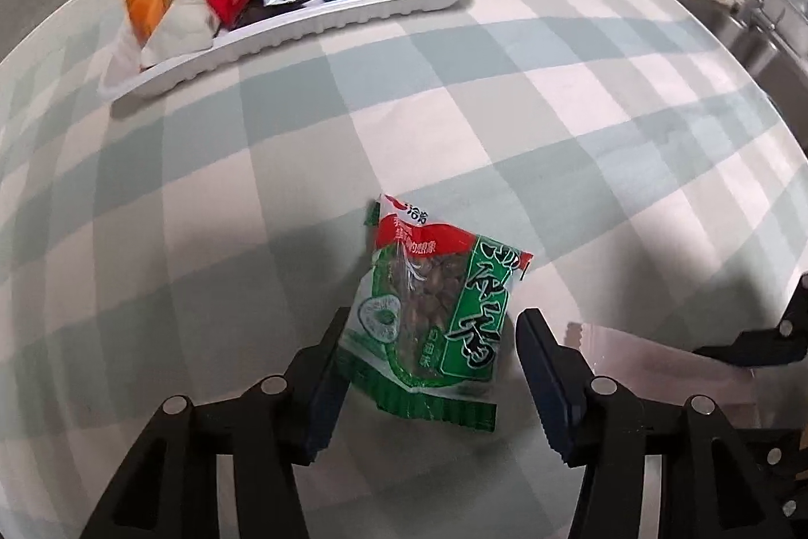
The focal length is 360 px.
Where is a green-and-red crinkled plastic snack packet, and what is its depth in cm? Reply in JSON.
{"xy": [435, 319], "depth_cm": 11.7}
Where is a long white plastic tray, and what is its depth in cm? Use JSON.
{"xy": [312, 26], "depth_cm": 17.9}
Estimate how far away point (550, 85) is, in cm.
19.5
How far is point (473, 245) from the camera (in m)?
0.129
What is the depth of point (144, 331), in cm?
11.1
